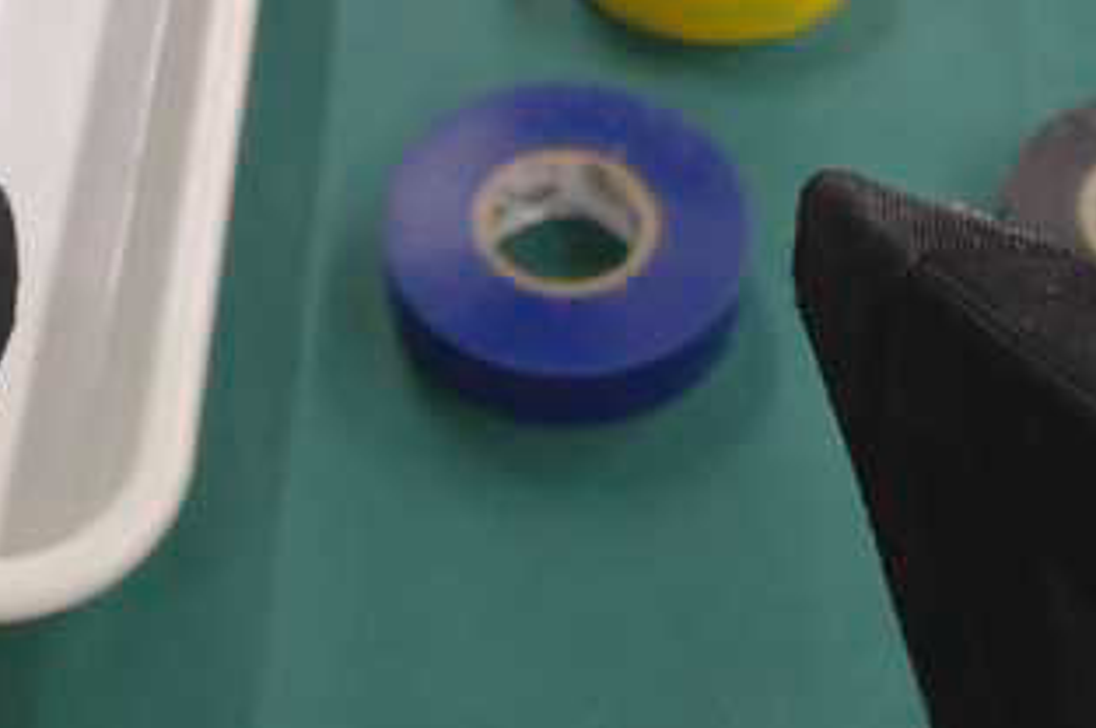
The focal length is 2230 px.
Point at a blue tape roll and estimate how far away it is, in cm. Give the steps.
Position in the image: (600, 348)
Edge pixels: (386, 253), (744, 253)
Apparent size = 744 - 386 = 358 px
Actual size ≈ 7.1 cm
Distance = focal length · actual size / apparent size = 2230 · 7.1 / 358 = 44.2 cm
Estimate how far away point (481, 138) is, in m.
0.47
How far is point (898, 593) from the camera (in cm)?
14.4
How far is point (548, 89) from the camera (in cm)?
47.4
